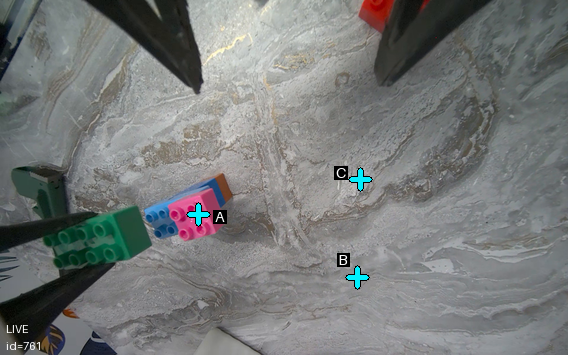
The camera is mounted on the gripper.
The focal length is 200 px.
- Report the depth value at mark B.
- about 26.4 centimetres
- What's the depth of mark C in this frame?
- about 22.3 centimetres
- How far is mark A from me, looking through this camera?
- about 16.1 centimetres
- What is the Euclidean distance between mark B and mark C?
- about 12.8 centimetres
